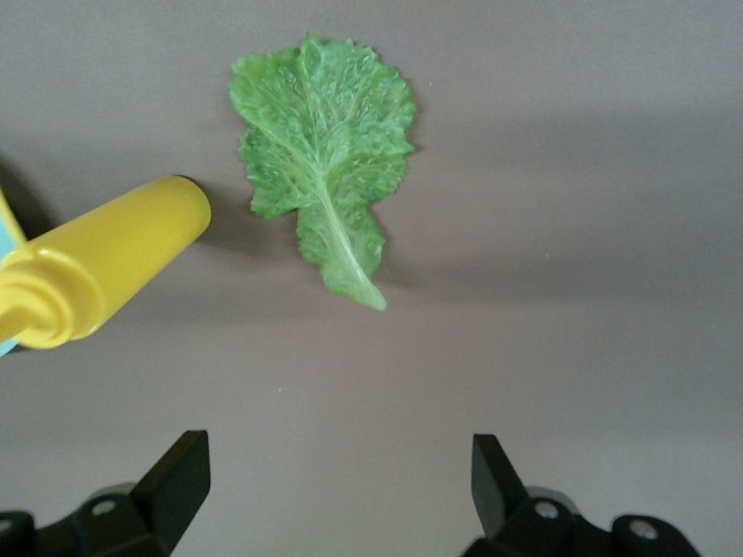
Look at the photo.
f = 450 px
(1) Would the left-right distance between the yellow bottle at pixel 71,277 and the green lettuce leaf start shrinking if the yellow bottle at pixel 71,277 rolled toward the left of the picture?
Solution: no
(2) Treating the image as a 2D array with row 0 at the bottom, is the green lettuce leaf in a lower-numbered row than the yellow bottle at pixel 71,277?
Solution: no
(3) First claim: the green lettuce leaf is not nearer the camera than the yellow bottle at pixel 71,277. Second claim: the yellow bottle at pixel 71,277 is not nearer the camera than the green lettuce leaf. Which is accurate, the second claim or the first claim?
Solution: the first claim
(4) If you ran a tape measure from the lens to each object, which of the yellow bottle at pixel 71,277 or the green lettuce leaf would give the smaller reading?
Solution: the yellow bottle
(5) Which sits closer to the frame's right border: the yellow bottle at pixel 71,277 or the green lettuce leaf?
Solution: the green lettuce leaf
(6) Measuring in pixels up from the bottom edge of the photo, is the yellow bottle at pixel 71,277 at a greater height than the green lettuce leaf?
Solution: no
